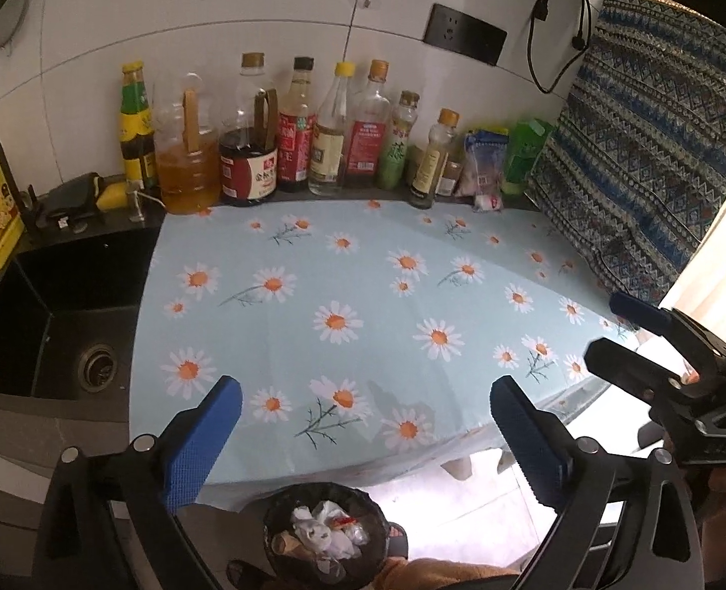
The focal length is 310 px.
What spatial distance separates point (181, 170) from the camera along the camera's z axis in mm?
401

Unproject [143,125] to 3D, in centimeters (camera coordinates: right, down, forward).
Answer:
(-35.4, -27.2, 34.8)

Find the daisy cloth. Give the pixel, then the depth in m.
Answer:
(367,310), 0.396 m

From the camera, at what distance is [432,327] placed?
0.40 meters

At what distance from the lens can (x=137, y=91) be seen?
0.31 metres

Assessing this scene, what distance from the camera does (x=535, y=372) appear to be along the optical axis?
1.236ft

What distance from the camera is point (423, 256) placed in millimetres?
488

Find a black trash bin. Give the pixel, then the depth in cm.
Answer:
[324, 536], 45.6 cm

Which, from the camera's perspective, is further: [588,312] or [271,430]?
[588,312]

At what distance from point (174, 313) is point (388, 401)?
27.8 cm

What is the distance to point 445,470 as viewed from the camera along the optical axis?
1.06 metres

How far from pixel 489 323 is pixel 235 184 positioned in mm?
450

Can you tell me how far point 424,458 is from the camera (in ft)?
1.33

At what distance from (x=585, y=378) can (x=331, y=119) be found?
58.1cm

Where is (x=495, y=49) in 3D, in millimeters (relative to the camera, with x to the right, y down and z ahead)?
(262, -490, 429)

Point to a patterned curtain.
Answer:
(658, 134)

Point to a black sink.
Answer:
(51, 320)

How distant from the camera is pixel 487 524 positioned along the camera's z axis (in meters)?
0.92

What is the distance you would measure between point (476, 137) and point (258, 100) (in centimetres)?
43.9

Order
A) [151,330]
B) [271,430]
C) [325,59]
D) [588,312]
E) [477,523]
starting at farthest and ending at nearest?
[477,523], [588,312], [325,59], [151,330], [271,430]

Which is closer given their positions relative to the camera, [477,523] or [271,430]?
[271,430]
